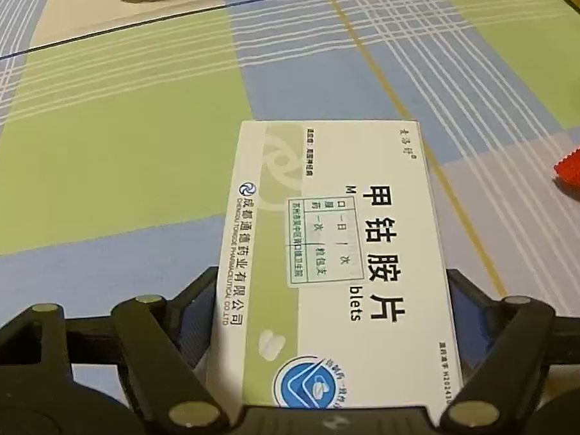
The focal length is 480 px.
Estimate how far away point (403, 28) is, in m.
0.280
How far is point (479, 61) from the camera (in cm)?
25.8
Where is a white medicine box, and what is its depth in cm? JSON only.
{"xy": [338, 254], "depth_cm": 14.1}
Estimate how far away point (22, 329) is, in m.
0.076
